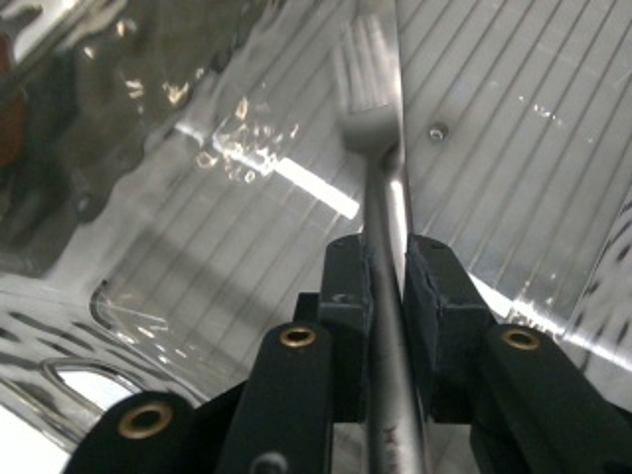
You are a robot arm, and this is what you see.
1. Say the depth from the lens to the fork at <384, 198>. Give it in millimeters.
150 mm, roughly.
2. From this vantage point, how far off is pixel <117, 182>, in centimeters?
It's about 16.6 cm away.
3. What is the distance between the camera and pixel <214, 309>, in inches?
Maybe 6.1 in.
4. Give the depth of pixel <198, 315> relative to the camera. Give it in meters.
I'd estimate 0.154 m.
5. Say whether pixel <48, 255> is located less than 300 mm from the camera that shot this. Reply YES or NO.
YES
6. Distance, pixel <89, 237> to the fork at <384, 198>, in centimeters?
About 10.9 cm, straight-line.
